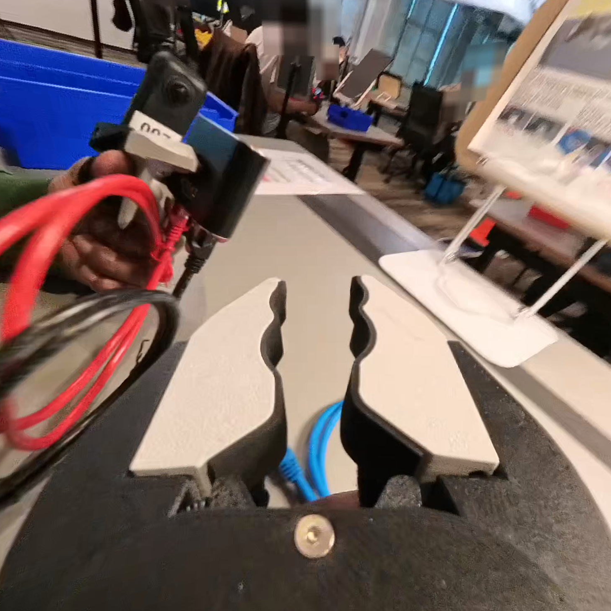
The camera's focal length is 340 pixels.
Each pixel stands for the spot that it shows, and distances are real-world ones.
From pixel (146, 80) to pixel (148, 149) it is 130mm.
The z-distance from the camera to pixel (148, 149) is 196mm.
Measured from the camera, pixel (562, 357) is 413mm away.
From the viewpoint, pixel (146, 80) is farther than pixel (225, 315) by approximately 172mm.
The direct distance between pixel (607, 19) and pixel (562, 357) works out to 389mm.
From the lens, pixel (277, 433) is about 74mm away.
Pixel (73, 377) has a depth from the camera of 243mm.
The depth of pixel (607, 19) is 356mm.
